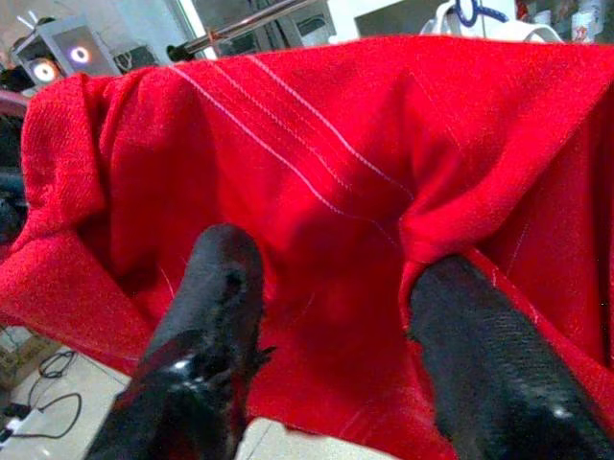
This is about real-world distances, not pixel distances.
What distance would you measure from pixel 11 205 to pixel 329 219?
0.11m

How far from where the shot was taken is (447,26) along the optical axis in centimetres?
45.0

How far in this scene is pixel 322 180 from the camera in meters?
0.10

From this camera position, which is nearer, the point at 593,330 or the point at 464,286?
the point at 464,286

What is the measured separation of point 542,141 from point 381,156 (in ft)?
0.11

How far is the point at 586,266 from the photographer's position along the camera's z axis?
0.306ft

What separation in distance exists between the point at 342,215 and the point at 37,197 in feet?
0.30

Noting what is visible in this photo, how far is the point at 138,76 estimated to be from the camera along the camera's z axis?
105mm

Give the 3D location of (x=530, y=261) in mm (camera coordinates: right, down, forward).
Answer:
(56, 8, 94)

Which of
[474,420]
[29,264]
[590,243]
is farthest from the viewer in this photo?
[29,264]

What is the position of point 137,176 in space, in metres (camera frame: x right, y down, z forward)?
(-0.049, -0.016, 0.112)

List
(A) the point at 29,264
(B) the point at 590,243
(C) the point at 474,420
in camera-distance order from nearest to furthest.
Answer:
(C) the point at 474,420, (B) the point at 590,243, (A) the point at 29,264

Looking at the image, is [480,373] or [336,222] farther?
[336,222]

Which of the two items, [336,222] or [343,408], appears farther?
[343,408]

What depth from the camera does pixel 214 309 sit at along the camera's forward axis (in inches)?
2.58

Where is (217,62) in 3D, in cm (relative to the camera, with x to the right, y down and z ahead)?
(-2.3, -4.3, 9.8)

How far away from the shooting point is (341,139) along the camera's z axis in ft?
0.30

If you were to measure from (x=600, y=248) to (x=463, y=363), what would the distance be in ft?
0.18

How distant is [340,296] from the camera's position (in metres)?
0.12

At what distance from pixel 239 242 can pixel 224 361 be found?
32 millimetres

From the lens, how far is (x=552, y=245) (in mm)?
91

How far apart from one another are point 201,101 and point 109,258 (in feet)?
0.20

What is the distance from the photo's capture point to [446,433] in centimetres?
7.0
